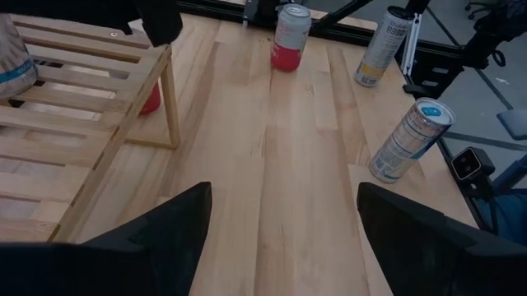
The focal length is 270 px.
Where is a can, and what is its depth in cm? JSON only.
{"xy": [429, 118], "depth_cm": 33.5}
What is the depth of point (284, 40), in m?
0.540
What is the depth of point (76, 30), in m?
0.271
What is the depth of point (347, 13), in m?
0.689
